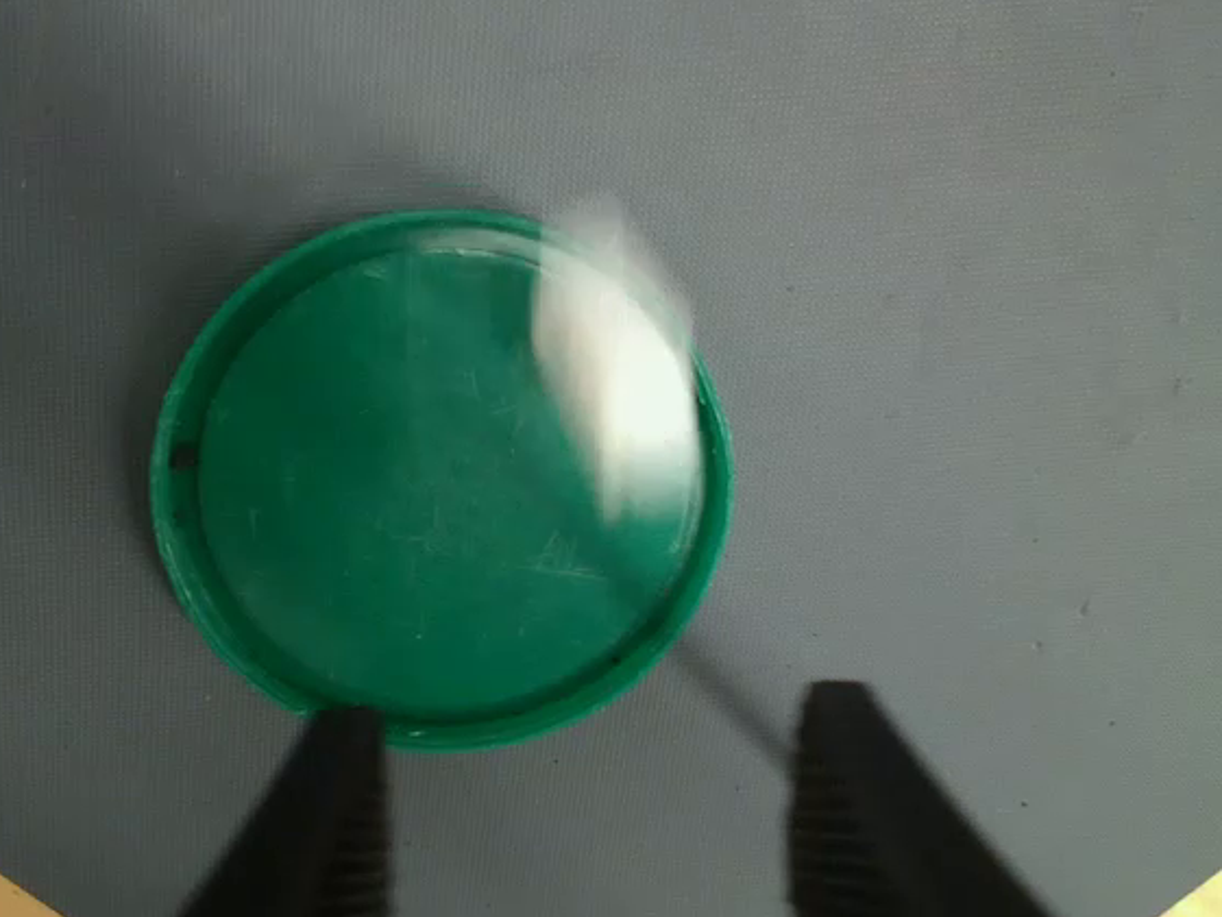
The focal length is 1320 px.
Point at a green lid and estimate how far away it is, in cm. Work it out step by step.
Position in the image: (386, 539)
Endpoints: (230, 298), (639, 673)
Span in pixels = √((639 − 230)² + (673 − 298)²) = 555 px
True span ≈ 8.7 cm
Depth = focal length × true span ÷ span in pixels = 1320 × 8.7 ÷ 555 = 20.7 cm
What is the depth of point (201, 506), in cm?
20.1
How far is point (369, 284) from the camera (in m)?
0.19
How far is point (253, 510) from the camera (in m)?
0.20
